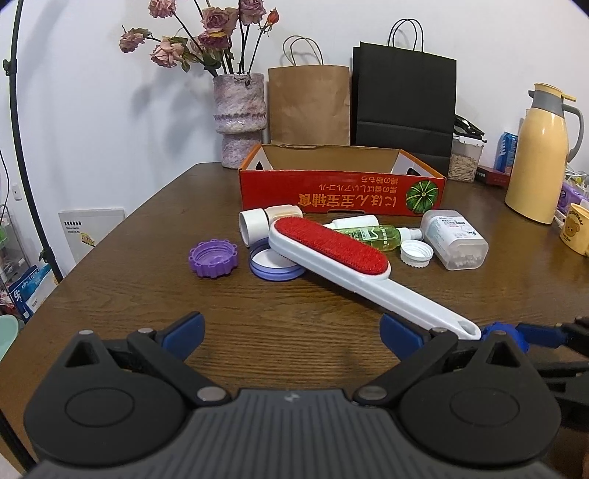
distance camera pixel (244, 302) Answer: 258mm
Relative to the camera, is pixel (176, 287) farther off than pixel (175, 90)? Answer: No
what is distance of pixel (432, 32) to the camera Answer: 521mm
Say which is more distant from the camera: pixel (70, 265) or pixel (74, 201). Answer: Pixel (70, 265)
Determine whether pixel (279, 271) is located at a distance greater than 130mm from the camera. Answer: Yes
